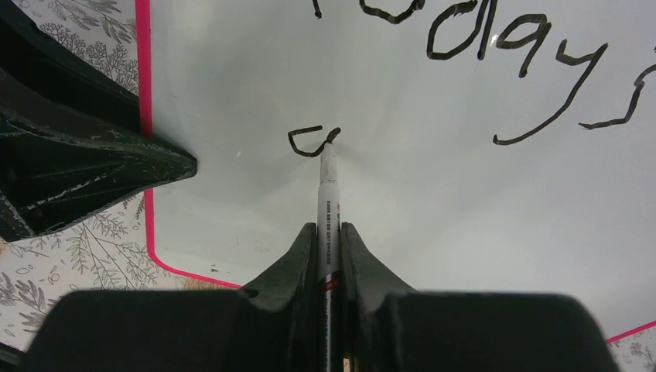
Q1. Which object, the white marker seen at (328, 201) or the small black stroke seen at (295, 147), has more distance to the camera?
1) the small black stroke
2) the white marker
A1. 1)

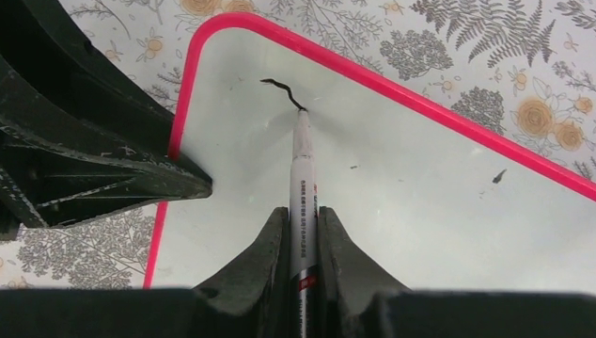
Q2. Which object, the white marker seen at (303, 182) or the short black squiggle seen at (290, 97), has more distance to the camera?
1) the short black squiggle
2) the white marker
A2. 1)

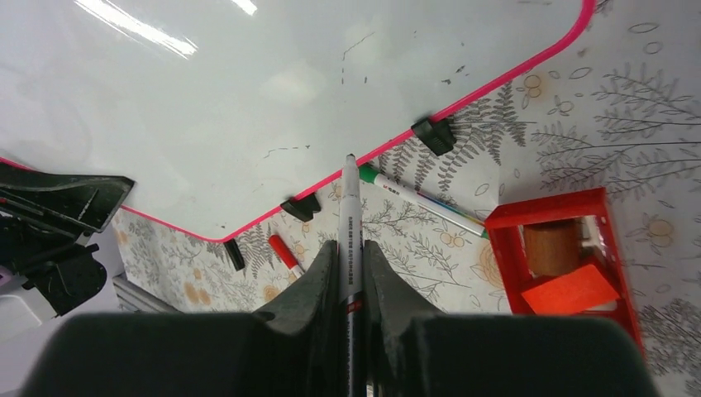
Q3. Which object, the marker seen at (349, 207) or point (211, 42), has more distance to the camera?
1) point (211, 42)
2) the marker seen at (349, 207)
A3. 1)

